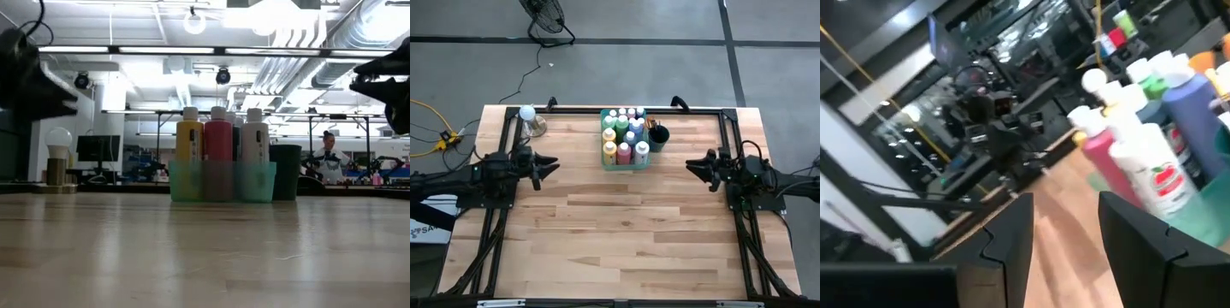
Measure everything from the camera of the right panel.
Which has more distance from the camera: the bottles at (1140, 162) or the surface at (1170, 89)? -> the surface at (1170, 89)
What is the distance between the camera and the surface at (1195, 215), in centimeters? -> 24.4 centimeters
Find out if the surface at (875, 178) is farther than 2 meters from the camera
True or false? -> true
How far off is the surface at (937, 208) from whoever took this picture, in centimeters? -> 75.7 centimeters
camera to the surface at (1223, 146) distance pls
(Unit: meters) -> 0.226 meters
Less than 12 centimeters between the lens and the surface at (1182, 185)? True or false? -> false
